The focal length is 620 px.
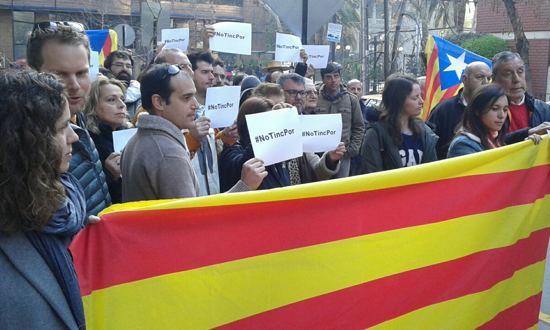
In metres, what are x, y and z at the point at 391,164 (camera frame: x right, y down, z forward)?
(0.89, 0.00, 4.70)

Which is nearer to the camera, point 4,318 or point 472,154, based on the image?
point 4,318

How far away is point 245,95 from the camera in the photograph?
238 inches

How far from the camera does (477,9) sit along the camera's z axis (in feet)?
83.5

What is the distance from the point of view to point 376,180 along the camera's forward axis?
267cm

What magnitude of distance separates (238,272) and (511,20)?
673 inches

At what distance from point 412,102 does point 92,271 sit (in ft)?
10.5

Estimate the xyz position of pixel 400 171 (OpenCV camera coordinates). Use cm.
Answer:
(57, 3, 277)

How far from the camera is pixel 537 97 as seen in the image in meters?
22.8

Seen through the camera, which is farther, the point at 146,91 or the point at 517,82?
the point at 517,82

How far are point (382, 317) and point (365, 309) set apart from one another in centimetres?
11

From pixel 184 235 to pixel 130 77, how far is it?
5.60 meters

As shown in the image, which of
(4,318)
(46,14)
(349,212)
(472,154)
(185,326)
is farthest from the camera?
(46,14)

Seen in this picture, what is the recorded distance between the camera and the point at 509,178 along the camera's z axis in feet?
10.7

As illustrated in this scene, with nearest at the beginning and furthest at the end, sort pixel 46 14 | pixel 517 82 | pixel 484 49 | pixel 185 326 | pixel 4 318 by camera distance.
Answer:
pixel 4 318
pixel 185 326
pixel 517 82
pixel 484 49
pixel 46 14

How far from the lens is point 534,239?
3.39 m

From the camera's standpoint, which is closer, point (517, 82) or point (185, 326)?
point (185, 326)

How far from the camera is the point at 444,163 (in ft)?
9.76

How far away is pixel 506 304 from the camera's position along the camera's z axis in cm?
320

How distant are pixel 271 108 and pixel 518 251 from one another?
1730 mm

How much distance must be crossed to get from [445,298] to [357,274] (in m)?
0.57

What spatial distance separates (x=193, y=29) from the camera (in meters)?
40.7

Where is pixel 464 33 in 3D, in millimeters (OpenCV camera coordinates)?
(7801, -5424, 25238)
